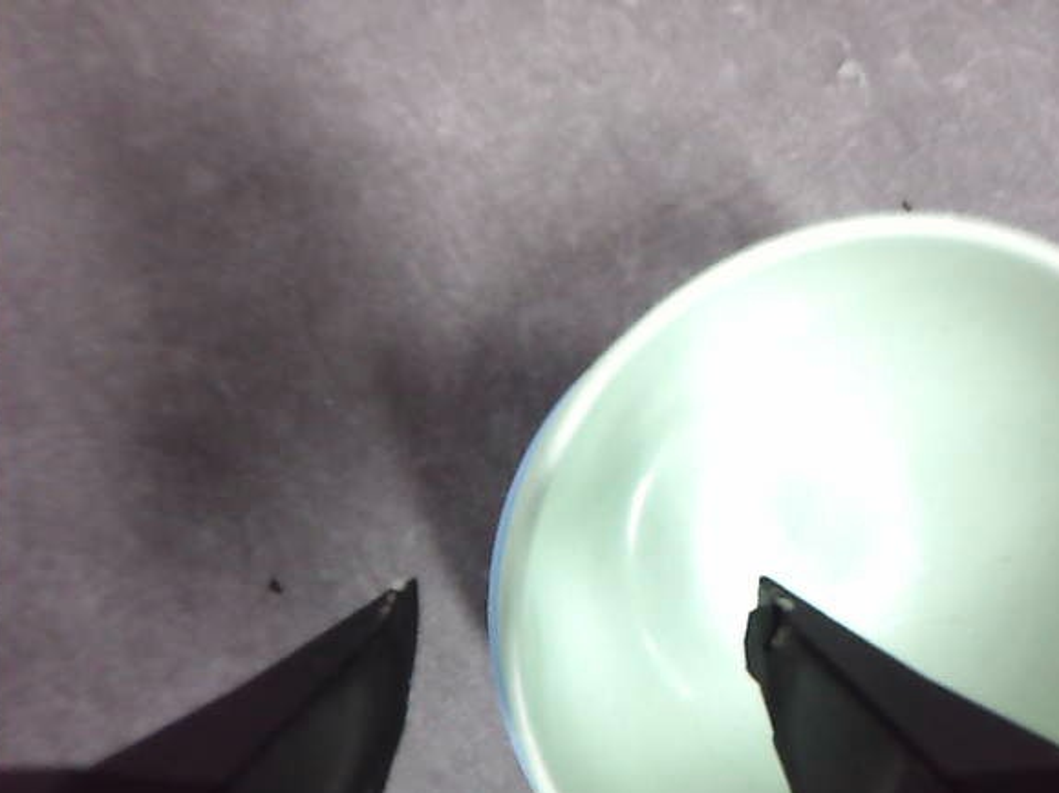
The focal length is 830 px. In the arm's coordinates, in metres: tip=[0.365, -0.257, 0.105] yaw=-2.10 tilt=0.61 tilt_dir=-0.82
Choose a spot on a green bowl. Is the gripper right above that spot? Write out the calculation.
Green bowl: pixel (866, 549)
Going straight down, the gripper lands at: (542, 612)
Gap right in the image ≈ 0.094 m
Gap up in the image ≈ 0.018 m
Image right, in the arm's axes = (cos(yaw), sin(yaw)) = (cos(-2.10), sin(-2.10)) = (-0.505, -0.863)
Image up, in the arm's axes = (-sin(yaw), cos(yaw)) = (0.863, -0.505)
Move = gap right × image right + gap up × image up = 0.094 × (-0.505, -0.863) + 0.018 × (0.863, -0.505) = (-0.032, -0.090) m
Goal = tip + move = (0.365, -0.257) + (-0.032, -0.090) = (0.333, -0.347) m
Length of the move = √((-0.032)² + (-0.090)²) = 0.096 m
Lined up (within 0.02 m)? 0.096 ≥ 0.02, so no
